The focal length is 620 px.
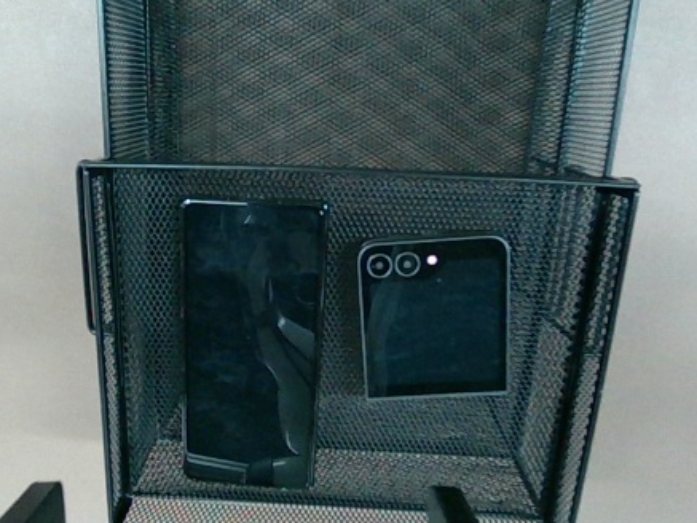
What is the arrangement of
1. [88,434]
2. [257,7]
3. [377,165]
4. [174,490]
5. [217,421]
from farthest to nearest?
[88,434], [377,165], [257,7], [174,490], [217,421]

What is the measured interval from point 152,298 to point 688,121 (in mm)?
362

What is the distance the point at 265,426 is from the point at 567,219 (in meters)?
0.196

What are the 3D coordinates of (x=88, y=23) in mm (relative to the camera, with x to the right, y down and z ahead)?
(-171, -157, 393)

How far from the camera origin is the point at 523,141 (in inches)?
16.68

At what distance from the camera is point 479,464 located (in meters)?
0.410

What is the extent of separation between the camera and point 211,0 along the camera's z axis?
0.391 meters

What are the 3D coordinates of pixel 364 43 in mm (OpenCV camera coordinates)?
(10, -140, 403)

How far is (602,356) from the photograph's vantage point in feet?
1.036

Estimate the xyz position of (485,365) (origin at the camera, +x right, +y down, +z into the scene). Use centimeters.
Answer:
(6.7, 5.2, 31.0)

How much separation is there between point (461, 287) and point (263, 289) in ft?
0.312

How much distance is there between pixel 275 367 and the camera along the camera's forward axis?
31.0 cm

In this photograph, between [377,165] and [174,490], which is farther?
[377,165]

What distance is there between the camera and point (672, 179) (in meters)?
0.437

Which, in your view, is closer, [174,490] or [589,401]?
[589,401]

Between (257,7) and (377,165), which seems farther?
(377,165)

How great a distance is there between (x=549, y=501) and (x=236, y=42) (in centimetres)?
33.6

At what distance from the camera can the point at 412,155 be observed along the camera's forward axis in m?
0.423

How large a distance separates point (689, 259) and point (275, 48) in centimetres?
32.1

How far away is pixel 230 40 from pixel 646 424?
0.412 meters

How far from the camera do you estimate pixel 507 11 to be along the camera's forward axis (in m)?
0.402

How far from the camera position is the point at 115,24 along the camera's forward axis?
0.937 ft

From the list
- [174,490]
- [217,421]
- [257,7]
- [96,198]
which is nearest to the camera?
[96,198]
